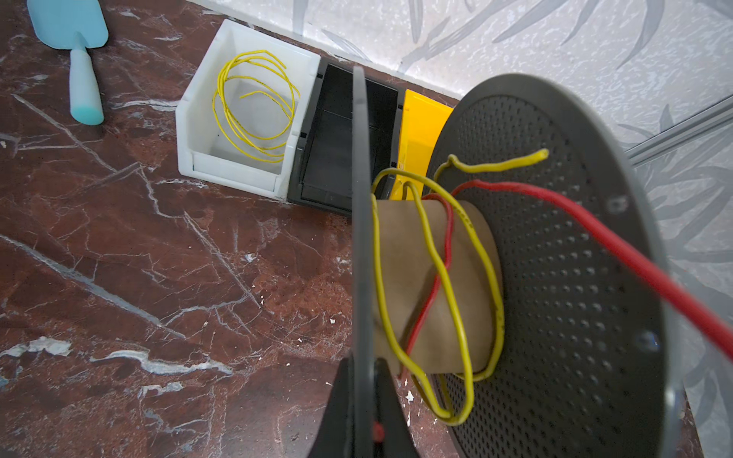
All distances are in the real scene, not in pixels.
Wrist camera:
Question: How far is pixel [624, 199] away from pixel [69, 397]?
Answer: 40.4 centimeters.

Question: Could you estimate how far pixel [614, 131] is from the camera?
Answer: 58.9 centimeters.

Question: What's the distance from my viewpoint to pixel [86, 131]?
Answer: 30.6 centimeters.

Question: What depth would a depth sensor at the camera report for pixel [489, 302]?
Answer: 10.8 centimeters.

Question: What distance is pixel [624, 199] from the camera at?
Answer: 6.4 centimeters.

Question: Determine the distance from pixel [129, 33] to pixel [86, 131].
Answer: 15.8 centimeters.

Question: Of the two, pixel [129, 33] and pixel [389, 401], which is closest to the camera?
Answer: Pixel [389, 401].

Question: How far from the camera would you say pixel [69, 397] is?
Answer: 23.3 centimeters.

